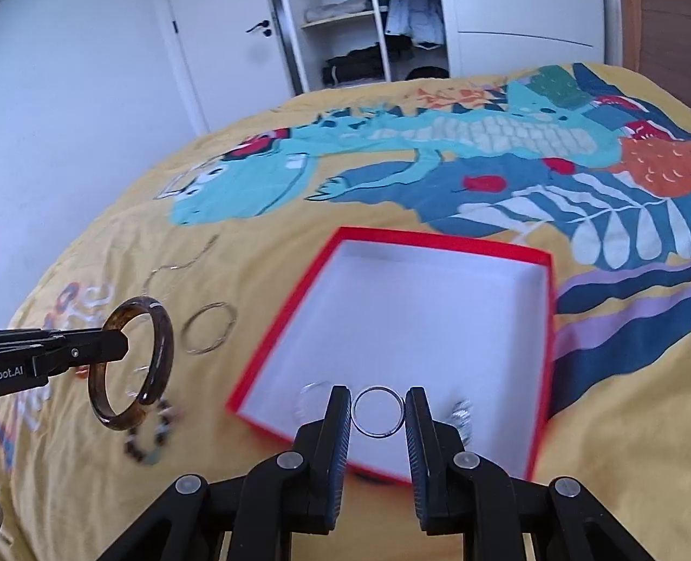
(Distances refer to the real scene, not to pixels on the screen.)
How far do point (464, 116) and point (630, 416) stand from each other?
66.7 centimetres

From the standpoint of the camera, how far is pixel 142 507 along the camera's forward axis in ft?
0.63

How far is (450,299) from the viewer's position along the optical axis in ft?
0.92

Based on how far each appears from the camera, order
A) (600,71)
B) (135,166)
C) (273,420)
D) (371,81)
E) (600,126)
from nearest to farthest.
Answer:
(273,420)
(600,126)
(600,71)
(371,81)
(135,166)

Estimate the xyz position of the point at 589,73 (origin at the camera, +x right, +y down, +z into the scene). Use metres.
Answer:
(0.632, -0.591, 0.594)

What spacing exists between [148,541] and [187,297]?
0.38m

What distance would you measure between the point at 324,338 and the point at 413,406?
7.34 inches

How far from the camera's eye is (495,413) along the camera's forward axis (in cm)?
19.9

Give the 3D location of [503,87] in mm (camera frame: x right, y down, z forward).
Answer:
(426, -561, 757)

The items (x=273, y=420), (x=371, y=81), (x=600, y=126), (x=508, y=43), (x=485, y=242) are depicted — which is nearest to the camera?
(x=273, y=420)

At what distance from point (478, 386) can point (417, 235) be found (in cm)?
14.6

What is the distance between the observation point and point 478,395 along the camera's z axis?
213 mm

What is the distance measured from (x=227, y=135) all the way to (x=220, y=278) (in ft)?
2.76

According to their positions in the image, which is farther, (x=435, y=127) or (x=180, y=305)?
(x=435, y=127)

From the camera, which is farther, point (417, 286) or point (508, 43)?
point (508, 43)

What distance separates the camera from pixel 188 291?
393 mm

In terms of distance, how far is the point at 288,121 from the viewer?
34.81 inches

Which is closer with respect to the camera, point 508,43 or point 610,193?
point 610,193

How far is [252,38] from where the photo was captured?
5.168 ft

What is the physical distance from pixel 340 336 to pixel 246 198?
1.193 feet

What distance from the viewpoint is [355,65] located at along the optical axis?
139.6cm

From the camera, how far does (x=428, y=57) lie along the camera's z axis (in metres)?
1.58

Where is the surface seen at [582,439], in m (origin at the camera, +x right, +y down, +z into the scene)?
(0.151, 0.100, 0.157)
